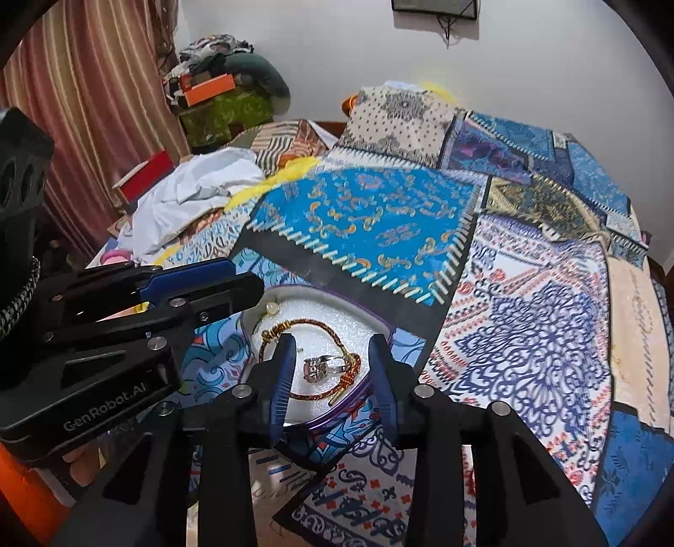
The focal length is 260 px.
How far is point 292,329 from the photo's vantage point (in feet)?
0.564

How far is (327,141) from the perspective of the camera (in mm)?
852

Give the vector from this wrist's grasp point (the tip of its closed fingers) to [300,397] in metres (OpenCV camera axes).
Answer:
(-0.017, 0.032, 0.010)

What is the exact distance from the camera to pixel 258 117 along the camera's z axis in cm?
136.7

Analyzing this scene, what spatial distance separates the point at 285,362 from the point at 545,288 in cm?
20.8

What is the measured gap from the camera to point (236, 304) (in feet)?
0.397

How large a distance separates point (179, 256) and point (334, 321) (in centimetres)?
24.6

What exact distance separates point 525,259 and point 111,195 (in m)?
1.825

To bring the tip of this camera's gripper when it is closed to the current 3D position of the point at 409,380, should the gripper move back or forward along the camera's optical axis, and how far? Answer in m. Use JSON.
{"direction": "back", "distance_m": 0.044}

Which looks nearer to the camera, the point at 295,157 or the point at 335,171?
the point at 335,171

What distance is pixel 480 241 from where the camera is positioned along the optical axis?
22.1 centimetres

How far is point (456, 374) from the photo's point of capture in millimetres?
135

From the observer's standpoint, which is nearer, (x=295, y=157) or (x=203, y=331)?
(x=203, y=331)

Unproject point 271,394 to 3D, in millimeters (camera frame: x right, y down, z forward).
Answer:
(-19, 38, 79)

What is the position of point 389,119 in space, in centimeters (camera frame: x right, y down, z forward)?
(12.8, -33.5, 46.4)

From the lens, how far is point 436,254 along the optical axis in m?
0.221

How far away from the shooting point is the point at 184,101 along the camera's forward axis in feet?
3.527

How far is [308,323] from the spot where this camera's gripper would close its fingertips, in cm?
4.5

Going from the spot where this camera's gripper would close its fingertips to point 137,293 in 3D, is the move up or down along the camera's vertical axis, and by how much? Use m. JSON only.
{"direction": "up", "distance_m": 0.028}

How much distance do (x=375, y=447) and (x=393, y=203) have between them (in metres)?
0.246

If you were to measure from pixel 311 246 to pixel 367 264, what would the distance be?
0.053m

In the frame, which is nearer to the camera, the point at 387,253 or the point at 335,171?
the point at 387,253

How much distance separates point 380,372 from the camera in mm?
97

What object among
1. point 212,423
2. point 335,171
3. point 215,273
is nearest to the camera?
point 212,423

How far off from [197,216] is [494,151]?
713 millimetres

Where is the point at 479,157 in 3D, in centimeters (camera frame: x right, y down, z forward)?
(33.1, -26.5, 45.5)

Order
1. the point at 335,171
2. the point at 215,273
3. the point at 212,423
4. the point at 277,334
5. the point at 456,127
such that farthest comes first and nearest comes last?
the point at 456,127 → the point at 335,171 → the point at 277,334 → the point at 215,273 → the point at 212,423
